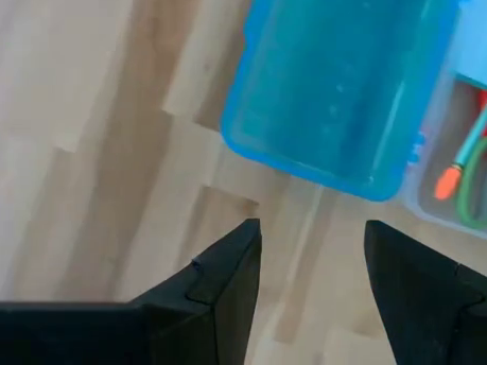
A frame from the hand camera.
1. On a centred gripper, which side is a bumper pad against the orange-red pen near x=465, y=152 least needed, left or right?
Left
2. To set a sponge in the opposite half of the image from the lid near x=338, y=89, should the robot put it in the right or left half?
Left
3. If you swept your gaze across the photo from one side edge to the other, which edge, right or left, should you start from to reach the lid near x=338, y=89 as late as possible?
Left
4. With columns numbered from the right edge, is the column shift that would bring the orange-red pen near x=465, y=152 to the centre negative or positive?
Positive
